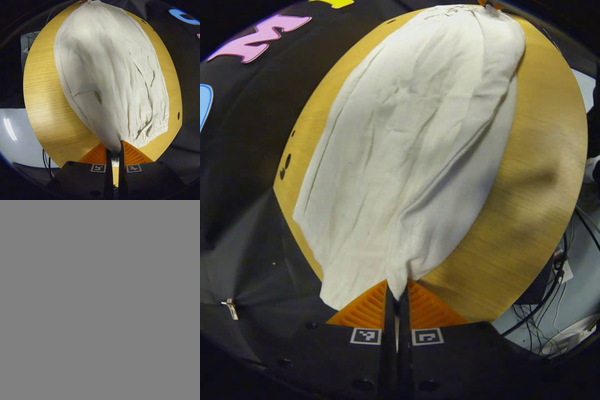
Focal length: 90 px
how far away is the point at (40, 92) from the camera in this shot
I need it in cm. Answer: Approximately 11.0 centimeters
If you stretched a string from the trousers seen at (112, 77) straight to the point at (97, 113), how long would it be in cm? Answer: Approximately 6.9 centimeters
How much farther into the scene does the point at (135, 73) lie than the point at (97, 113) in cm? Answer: Approximately 4.8 centimeters
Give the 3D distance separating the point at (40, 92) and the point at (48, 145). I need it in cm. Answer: Approximately 9.0 centimeters
